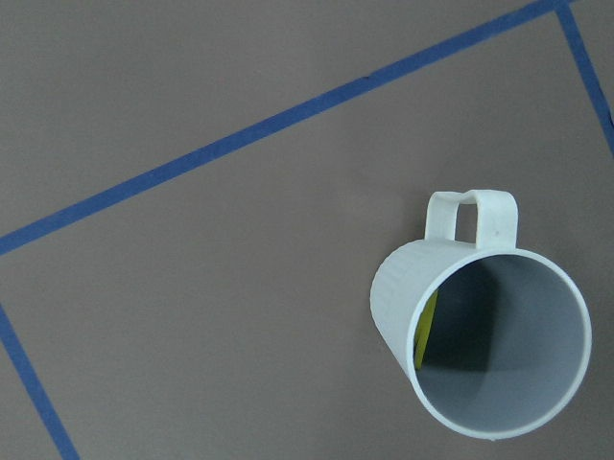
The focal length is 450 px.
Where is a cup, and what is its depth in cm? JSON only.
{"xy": [508, 350], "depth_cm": 24.0}
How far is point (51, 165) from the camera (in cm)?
26.8
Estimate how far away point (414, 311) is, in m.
0.19
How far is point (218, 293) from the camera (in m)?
0.28
